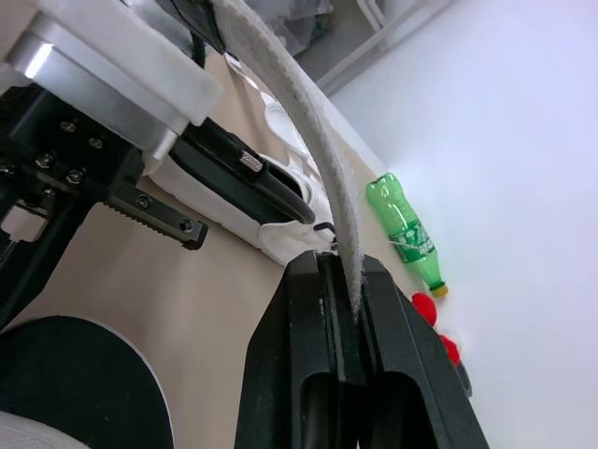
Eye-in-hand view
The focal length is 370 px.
1. distance camera the surface at [255, 263]
0.326 m
2. depth of the surface at [166, 104]
0.101 m
3. Compared with the surface at [263, 124], is the white strap located at [327, 177] closer to the camera? Return a boolean.
True
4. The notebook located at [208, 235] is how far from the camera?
I'd need a view that shows the notebook, and this one doesn't.
